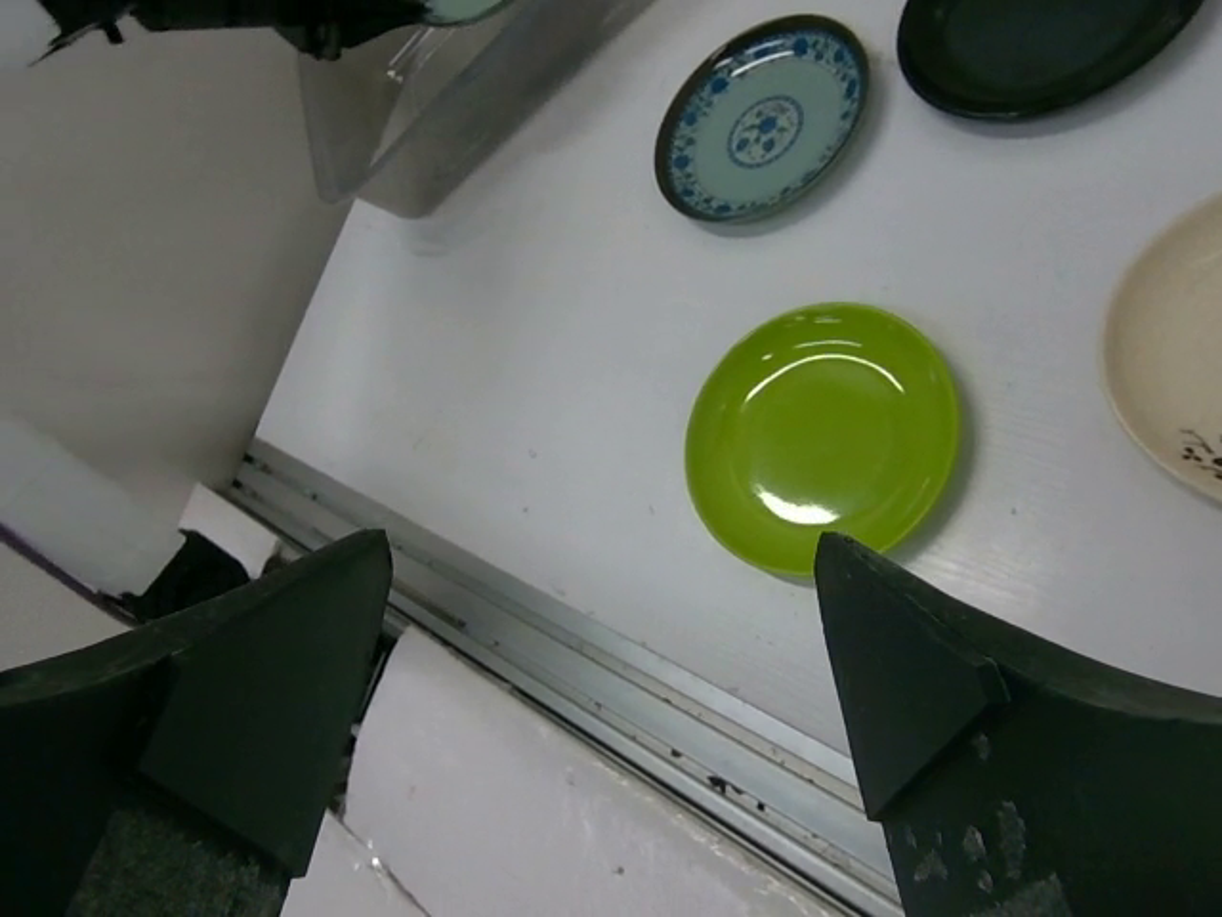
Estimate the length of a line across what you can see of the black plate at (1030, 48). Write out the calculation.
True size ≈ 12.3 cm
Opposite edges: (900, 61), (1148, 61)
Size in pixels = 1148 − 900 = 248 px
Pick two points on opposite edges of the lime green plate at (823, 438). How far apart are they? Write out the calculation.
True size ≈ 15.2 cm
Opposite edges: (688, 485), (958, 388)
Size in pixels = √((958 − 688)² + (485 − 388)²) = 287 px
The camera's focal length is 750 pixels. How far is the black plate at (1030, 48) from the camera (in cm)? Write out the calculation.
Depth = focal length × true size ÷ size in pixels = 750 × 12.3 ÷ 248 = 37.2 cm
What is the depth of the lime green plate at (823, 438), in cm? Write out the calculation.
Depth = focal length × true size ÷ size in pixels = 750 × 15.2 ÷ 287 = 39.7 cm
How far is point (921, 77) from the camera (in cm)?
42.1
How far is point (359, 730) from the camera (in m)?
0.547
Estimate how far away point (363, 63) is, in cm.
79.1
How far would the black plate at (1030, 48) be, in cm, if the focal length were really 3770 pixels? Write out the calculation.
Depth = focal length × true size ÷ size in pixels = 3770 × 12.3 ÷ 248 = 187.0 cm
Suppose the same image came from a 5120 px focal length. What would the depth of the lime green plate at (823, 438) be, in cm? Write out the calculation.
Depth = focal length × true size ÷ size in pixels = 5120 × 15.2 ÷ 287 = 271.2 cm
